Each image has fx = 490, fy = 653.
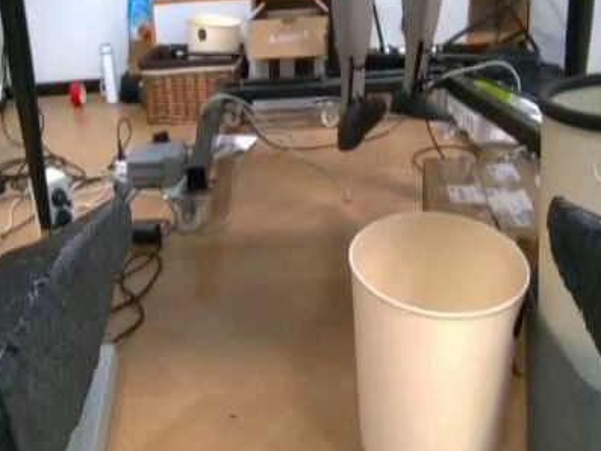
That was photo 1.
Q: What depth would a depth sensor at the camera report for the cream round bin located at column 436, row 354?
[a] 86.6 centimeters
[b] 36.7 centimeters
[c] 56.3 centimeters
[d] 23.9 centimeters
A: c
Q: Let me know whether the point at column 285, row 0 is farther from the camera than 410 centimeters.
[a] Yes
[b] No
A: b
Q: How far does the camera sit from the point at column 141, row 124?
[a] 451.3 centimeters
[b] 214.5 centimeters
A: b
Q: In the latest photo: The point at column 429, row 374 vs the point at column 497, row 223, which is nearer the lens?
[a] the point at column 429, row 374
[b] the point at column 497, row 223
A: a
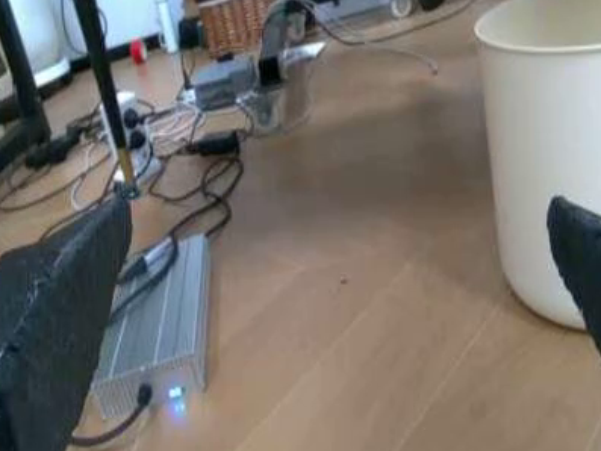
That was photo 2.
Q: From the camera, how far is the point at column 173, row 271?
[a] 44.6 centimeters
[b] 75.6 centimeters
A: b
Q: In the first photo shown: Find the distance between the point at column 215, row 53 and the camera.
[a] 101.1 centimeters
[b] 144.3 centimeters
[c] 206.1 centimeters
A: c
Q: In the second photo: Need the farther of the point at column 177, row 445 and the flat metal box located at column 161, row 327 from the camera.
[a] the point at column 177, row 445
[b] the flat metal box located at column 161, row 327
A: b
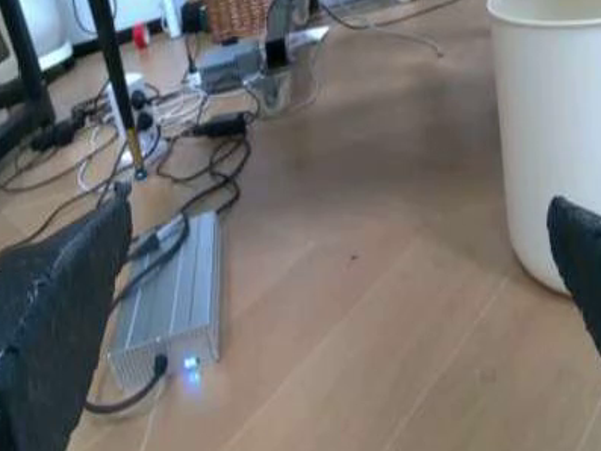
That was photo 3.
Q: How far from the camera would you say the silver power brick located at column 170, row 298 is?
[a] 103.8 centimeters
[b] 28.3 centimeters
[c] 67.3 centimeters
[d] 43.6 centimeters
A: c
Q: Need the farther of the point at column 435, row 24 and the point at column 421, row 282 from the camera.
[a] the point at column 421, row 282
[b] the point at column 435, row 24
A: b
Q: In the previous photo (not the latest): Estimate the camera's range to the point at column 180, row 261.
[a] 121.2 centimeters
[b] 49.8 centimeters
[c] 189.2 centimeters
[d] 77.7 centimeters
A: d
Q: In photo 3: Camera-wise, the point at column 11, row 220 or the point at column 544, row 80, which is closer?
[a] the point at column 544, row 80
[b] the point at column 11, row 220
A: a
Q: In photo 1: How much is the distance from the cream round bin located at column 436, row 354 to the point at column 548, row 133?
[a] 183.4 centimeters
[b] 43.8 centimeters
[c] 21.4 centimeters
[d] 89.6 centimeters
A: c
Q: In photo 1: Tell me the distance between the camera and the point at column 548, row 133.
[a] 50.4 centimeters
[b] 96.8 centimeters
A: a
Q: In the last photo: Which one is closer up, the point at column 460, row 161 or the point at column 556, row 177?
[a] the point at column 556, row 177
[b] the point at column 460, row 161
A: a
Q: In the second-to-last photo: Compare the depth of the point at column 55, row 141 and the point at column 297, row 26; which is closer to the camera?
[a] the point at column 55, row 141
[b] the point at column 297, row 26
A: a
